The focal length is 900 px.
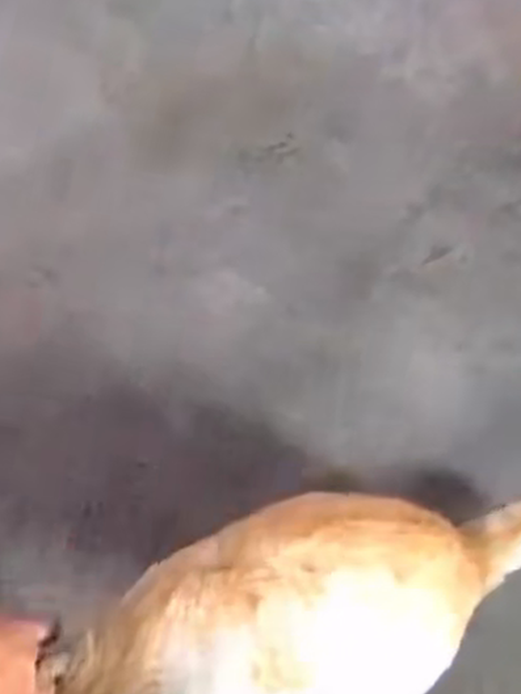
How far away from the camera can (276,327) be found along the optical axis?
0.931m

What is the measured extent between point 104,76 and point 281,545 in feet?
2.375

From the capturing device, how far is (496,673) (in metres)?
0.757

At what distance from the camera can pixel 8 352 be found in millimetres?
922

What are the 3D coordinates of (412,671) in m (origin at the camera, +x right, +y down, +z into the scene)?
(0.107, 0.228, 0.653)

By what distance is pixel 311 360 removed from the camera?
0.915 metres

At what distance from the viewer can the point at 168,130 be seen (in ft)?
3.497

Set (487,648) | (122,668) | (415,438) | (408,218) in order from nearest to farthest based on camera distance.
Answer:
(122,668) < (487,648) < (415,438) < (408,218)

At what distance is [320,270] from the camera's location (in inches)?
37.95

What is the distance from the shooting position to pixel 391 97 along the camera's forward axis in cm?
109.0

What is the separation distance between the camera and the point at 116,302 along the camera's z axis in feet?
3.136

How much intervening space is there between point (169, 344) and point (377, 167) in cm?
32.1

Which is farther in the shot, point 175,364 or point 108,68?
point 108,68

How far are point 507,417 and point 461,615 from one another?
0.841 feet

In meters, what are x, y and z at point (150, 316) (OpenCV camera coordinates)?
(-0.114, -0.032, 0.933)

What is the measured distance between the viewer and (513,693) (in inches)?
29.73

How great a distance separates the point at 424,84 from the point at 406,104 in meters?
0.040

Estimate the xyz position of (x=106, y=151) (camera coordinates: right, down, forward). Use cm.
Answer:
(-18.6, -23.7, 108.0)

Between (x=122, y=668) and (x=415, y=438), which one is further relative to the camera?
(x=415, y=438)

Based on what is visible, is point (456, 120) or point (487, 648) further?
point (456, 120)

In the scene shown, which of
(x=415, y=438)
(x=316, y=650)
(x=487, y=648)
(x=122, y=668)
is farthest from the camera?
(x=415, y=438)

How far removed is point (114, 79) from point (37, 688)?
0.783m

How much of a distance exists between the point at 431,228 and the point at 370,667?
19.84 inches
